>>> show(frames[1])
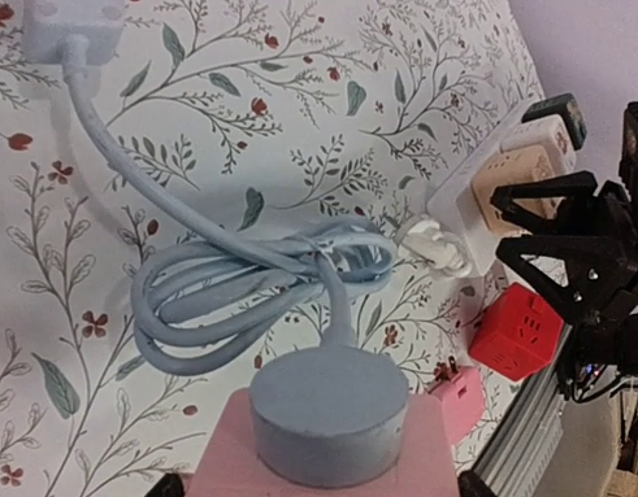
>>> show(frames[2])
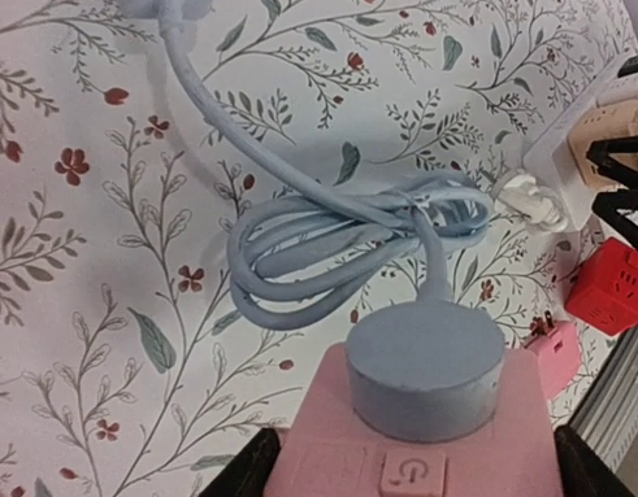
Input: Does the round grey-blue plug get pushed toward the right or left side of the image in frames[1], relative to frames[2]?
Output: left
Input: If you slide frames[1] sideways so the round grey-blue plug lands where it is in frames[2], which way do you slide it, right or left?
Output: right
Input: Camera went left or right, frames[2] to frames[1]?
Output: right
